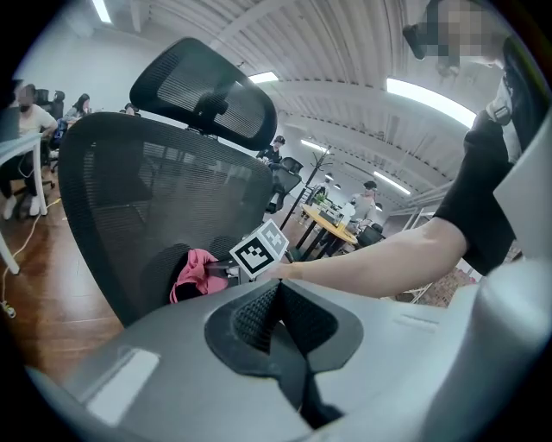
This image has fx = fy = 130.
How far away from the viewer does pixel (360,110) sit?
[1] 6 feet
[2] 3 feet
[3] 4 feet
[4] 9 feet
1
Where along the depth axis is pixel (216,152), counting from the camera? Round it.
1 foot
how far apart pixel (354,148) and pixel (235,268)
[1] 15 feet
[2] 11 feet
1
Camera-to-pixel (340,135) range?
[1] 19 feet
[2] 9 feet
2
